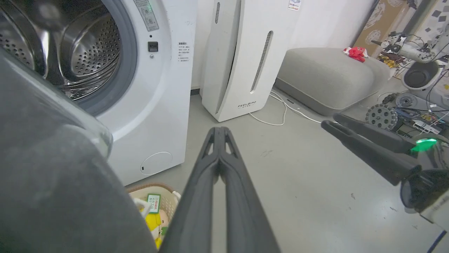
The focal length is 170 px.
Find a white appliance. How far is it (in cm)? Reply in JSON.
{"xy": [253, 24], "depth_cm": 67.2}
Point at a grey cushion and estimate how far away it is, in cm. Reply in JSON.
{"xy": [324, 78], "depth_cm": 114.5}
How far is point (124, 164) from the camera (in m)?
0.521
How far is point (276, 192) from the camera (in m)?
0.699
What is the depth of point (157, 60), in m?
0.412
